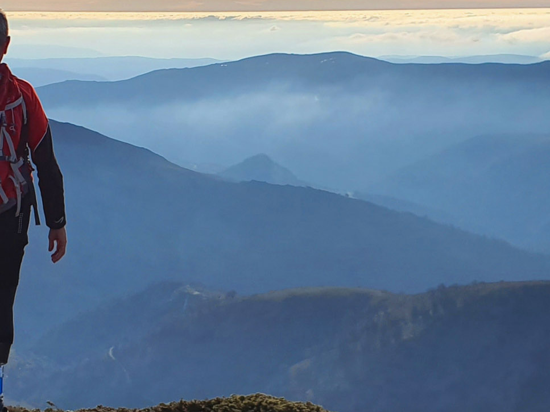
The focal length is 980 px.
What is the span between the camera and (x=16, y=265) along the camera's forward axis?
30.3 ft

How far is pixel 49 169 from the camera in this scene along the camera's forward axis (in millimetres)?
9163

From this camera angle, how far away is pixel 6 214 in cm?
903

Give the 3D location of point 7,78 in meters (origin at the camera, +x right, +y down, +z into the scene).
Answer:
(-2.41, -1.15, 8.85)

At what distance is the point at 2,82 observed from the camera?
876 centimetres

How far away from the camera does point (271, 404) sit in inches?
769

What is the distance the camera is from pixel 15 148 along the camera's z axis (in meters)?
8.87

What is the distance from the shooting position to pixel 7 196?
892cm

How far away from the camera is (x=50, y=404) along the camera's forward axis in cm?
1961

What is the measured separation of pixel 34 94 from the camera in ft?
29.9
